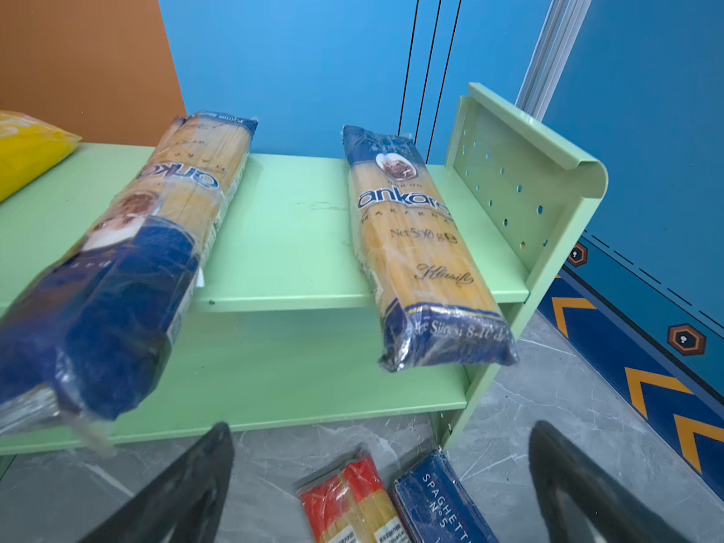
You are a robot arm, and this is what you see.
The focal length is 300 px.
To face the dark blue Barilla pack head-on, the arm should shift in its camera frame down.
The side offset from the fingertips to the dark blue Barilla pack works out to 0.06 meters to the right.
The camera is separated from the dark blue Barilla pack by 0.32 meters.
